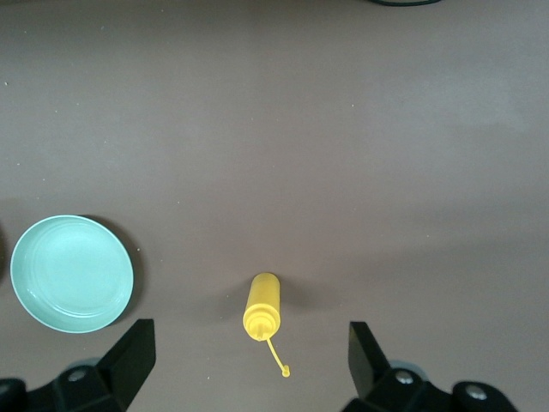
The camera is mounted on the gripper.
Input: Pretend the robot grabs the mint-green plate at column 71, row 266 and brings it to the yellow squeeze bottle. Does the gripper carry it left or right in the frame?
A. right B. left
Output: A
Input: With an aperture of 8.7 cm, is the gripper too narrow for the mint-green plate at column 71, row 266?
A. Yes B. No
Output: A
